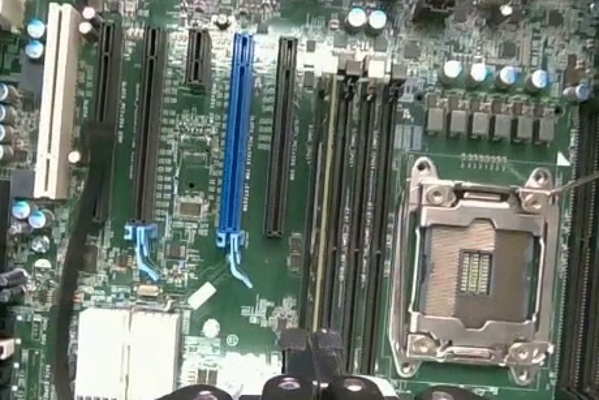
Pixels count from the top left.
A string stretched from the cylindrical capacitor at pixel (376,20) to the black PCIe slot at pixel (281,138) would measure 69 mm.
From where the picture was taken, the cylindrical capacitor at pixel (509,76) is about 233 mm away.
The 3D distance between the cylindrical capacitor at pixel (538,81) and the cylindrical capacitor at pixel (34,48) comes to 230 mm.
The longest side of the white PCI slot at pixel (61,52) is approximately 86 mm.
